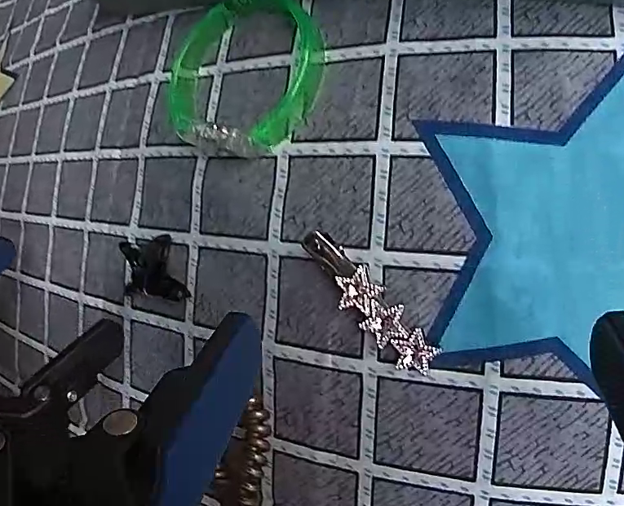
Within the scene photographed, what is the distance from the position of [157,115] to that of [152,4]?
64 millimetres

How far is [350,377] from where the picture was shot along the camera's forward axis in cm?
17.9

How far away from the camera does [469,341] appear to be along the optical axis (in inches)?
6.24

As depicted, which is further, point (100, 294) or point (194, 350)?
point (100, 294)

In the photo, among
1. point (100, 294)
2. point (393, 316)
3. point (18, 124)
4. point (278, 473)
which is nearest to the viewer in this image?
point (393, 316)

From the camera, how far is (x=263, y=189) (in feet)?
0.664

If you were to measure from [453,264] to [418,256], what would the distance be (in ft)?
0.041

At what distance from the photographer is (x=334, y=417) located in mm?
181

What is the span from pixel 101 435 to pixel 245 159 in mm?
147

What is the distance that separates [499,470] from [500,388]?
0.098 feet

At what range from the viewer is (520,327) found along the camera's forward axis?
0.493 ft

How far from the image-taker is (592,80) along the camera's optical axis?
0.463 ft

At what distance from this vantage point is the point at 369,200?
0.588 feet

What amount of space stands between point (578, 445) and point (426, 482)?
5.5 centimetres

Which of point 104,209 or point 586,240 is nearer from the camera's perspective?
point 586,240

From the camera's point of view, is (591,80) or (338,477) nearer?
(591,80)

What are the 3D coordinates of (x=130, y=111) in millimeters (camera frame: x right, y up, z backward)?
(-100, 72, -251)

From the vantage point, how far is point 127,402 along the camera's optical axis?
0.238 m

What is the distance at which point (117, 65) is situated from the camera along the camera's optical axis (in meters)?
0.265

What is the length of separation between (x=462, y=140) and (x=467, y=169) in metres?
0.011

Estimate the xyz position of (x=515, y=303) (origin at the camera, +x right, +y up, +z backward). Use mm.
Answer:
(64, -17, -152)

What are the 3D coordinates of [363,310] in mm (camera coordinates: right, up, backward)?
(17, -19, -170)

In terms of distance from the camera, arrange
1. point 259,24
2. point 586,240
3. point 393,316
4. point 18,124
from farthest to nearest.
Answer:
1. point 18,124
2. point 259,24
3. point 393,316
4. point 586,240
